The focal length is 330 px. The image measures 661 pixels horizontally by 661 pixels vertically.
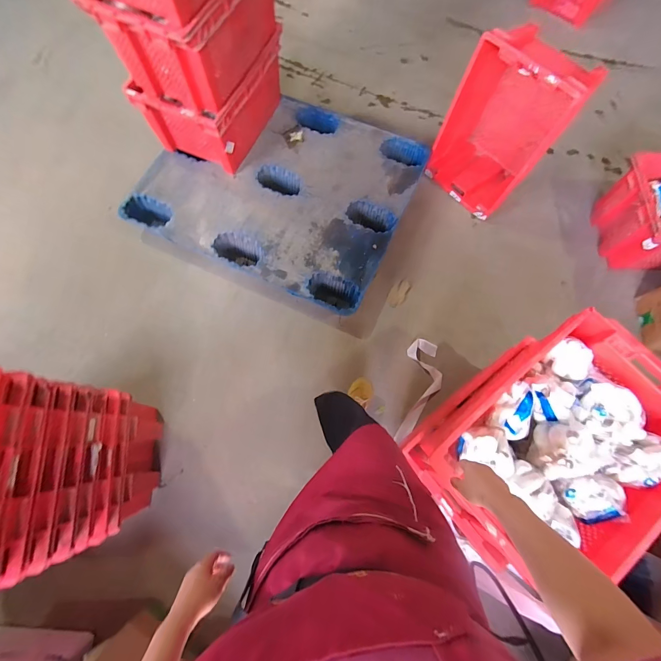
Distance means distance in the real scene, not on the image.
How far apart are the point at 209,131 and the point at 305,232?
541 mm

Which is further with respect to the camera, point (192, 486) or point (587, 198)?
point (587, 198)

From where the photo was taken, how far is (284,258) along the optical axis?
1.466 meters

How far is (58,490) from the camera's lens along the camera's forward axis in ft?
2.554

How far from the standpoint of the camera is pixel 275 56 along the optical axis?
4.750ft

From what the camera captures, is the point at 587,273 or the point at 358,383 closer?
the point at 358,383

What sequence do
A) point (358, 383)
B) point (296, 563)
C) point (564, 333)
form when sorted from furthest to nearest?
point (358, 383), point (564, 333), point (296, 563)

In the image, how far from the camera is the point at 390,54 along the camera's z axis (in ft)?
6.641

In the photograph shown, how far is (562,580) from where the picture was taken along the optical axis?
1.162 ft

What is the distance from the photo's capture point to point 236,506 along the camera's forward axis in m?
1.299

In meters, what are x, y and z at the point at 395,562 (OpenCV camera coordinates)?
(0.079, 0.280, 0.398)

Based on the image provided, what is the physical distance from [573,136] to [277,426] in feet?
7.219

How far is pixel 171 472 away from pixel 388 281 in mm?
1237

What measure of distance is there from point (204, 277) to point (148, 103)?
0.737m

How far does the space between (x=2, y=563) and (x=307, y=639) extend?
775 millimetres

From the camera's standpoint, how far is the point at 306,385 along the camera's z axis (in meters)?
1.454

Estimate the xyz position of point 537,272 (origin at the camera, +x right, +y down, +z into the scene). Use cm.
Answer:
(105.9, -29.8, 169.2)

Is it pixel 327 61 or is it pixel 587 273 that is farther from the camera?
pixel 327 61

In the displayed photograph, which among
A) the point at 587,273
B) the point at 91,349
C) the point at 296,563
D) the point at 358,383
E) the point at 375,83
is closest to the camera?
the point at 296,563

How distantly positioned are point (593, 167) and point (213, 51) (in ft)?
6.422

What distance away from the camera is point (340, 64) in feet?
6.691

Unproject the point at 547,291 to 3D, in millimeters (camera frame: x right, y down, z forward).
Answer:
(1115, -199, 1693)

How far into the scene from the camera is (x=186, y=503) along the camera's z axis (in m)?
1.285
